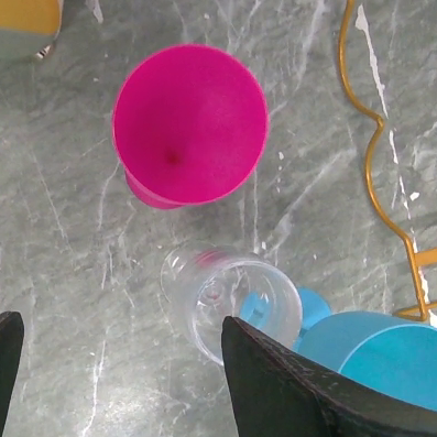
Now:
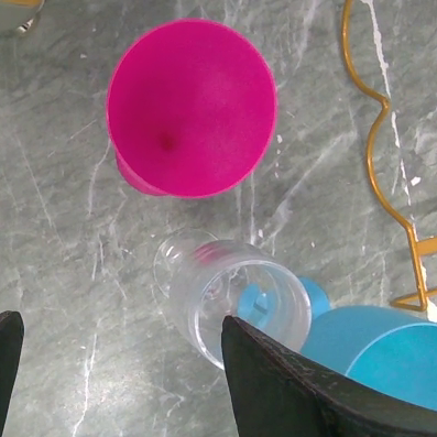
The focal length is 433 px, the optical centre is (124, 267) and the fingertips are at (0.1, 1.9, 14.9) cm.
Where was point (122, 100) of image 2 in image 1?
[128, 118]
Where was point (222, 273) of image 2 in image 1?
[219, 275]
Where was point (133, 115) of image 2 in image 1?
[139, 131]
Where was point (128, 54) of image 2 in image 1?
[131, 76]
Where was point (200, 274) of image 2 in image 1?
[198, 275]
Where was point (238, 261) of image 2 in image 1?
[234, 261]
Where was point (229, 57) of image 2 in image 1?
[225, 79]
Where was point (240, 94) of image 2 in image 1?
[236, 111]
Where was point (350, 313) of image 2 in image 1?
[347, 318]
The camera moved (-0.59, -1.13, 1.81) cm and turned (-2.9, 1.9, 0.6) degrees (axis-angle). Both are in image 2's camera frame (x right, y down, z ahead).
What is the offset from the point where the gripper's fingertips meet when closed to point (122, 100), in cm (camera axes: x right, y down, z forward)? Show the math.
Match in image 1: (128, 118)
Lens distortion: small
With the camera's turn undone = (128, 118) rotated by (2.9, -1.9, -0.6) degrees = (112, 93)
Disparity in x = 112 - 122 = -10 px
Pixels from centre = 112 - 124 = -12 px
Depth = (focal length × move right - pixels from centre × move ahead) / disparity = (433 × (-0.59) - (-12) × 1.81) / (-10) = (-255.47 - (-21.72)) / (-10) = -233.75 / (-10) = 23.4 cm
Right of the camera = (x - centre x) × depth / focal length = (122 - 124) × 23.4 / 433 = -0.1 cm
Down from the camera = (y - centre y) × depth / focal length = (100 - 267) × 23.4 / 433 = -9.0 cm
From the fingertips = (right, down, depth) - fingertips = (-0.1, -9.0, 23.4) - (0.1, 1.9, 14.9) = (-0.2, -10.9, 8.5) cm
Between the fingers? no
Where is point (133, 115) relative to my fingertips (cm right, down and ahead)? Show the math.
Match in image 1: (139, 131)
Lens distortion: small
With the camera's turn undone = (139, 131) rotated by (2.9, -1.9, -0.6) degrees = (123, 107)
Disparity in x = 123 - 133 = -10 px
Pixels from centre = 123 - 124 = -1 px
Depth = (focal length × move right - pixels from centre × move ahead) / disparity = (433 × (-0.59) - (-1) × 1.81) / (-10) = (-255.47 - (-1.81)) / (-10) = -253.66 / (-10) = 25.4 cm
Right of the camera = (x - centre x) × depth / focal length = (133 - 124) × 25.4 / 433 = 0.5 cm
Down from the camera = (y - centre y) × depth / focal length = (115 - 267) × 25.4 / 433 = -8.9 cm
From the fingertips = (right, down, depth) - fingertips = (0.5, -8.9, 25.4) - (0.1, 1.9, 14.9) = (0.4, -10.8, 10.5) cm
Between the fingers? no
